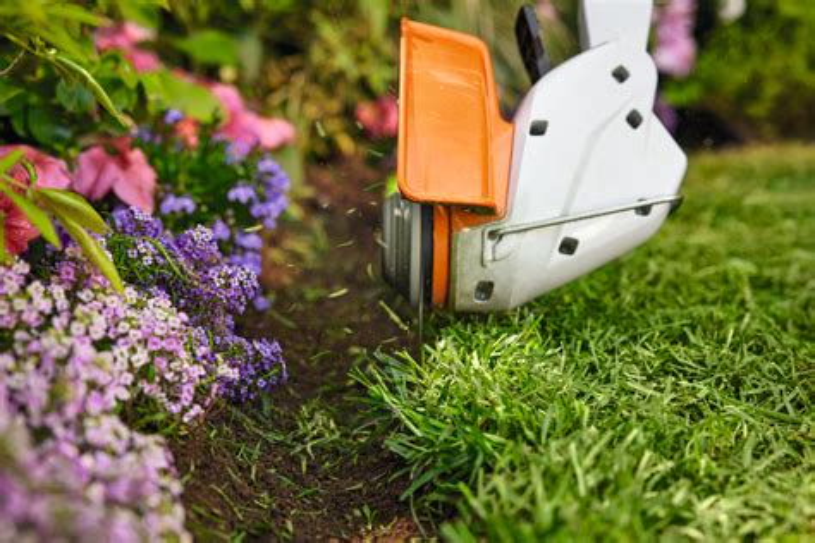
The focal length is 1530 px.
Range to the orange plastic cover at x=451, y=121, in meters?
Approximately 1.05m
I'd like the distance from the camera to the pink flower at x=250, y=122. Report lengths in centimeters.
Approximately 146cm
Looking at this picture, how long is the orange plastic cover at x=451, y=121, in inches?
Approximately 5in
